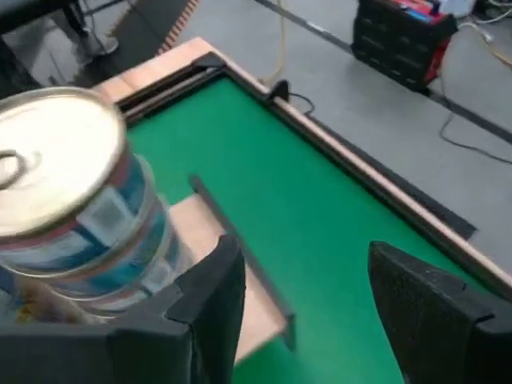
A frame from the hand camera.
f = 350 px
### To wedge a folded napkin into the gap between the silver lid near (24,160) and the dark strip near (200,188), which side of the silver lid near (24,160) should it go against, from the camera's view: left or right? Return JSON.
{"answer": "right"}

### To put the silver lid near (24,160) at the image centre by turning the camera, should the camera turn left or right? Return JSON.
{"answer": "left"}

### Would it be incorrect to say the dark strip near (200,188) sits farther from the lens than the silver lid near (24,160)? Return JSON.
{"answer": "no"}

